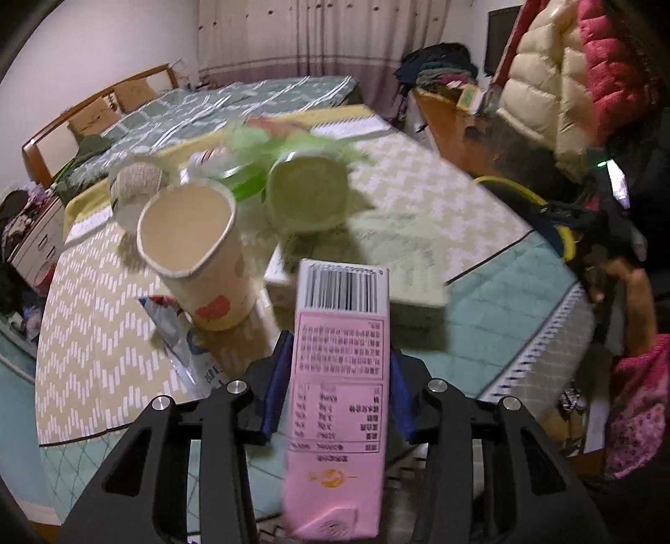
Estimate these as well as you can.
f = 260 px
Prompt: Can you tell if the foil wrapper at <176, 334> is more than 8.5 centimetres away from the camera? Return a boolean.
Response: True

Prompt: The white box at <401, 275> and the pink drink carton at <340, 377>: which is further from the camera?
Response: white box

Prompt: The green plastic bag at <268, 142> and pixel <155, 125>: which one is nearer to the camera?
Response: green plastic bag at <268, 142>

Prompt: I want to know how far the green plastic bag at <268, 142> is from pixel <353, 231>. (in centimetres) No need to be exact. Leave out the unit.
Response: 10

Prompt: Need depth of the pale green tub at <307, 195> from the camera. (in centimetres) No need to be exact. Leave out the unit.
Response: 15

